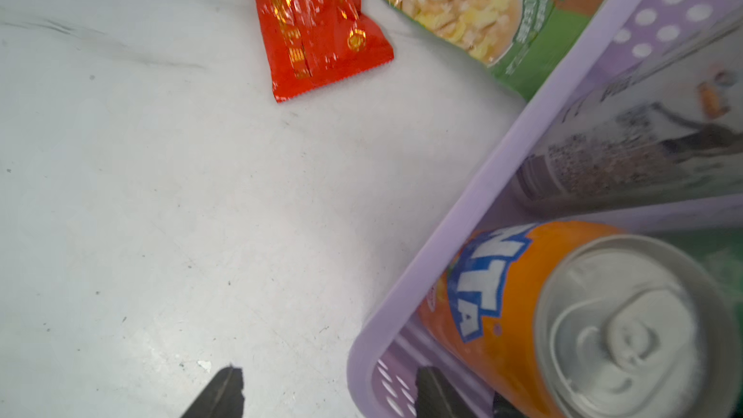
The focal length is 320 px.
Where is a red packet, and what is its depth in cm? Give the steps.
Pixel: (324, 43)
Edge pixels: (261, 30), (361, 2)
Apparent size = √((361 − 261)² + (30 − 2)²) = 104 px
True size ≈ 6.7 cm
Depth = focal length × true size / apparent size = 320 × 6.7 / 104 = 20.6 cm
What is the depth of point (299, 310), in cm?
20.1
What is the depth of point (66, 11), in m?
0.23
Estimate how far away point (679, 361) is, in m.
0.09
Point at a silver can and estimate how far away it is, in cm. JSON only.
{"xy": [636, 329], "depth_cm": 8.6}
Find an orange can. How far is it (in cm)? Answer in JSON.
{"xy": [477, 312], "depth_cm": 10.6}
